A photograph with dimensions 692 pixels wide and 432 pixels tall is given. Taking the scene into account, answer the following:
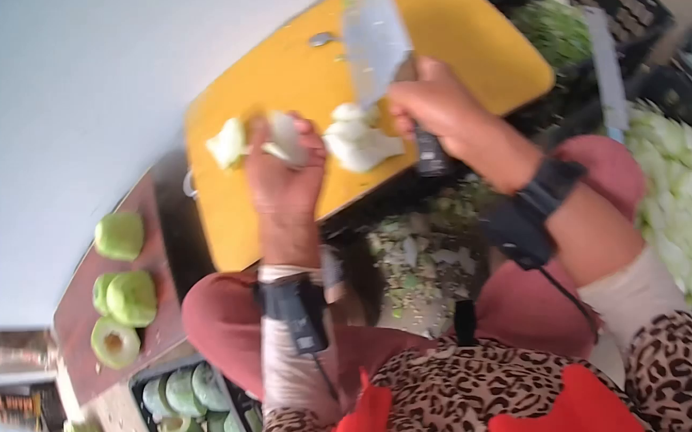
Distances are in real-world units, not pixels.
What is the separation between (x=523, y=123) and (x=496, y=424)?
1.824ft

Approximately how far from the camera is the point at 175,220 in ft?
2.77

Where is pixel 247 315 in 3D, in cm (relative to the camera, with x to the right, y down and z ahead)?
(-11.0, 10.5, 33.4)

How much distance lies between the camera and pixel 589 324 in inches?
10.94

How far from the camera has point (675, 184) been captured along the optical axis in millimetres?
327

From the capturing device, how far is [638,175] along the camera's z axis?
0.756 ft

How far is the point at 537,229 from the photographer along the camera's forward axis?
231 mm

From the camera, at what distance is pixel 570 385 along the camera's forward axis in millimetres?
173

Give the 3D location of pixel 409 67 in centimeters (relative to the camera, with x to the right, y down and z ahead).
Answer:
(5.9, -15.1, 30.2)

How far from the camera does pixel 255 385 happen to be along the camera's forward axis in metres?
0.34

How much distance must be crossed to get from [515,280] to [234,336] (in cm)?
33.3

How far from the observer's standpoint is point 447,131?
0.26 meters

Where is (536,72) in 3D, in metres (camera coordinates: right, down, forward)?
(0.243, -0.199, 0.353)

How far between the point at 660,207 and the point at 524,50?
333 mm

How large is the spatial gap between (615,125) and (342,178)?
16.85 inches

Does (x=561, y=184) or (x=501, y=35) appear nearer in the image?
(x=561, y=184)

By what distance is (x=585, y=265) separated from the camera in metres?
0.23

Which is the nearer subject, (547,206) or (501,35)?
(547,206)

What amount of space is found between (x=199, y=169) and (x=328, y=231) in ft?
0.99

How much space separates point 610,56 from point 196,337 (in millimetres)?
744
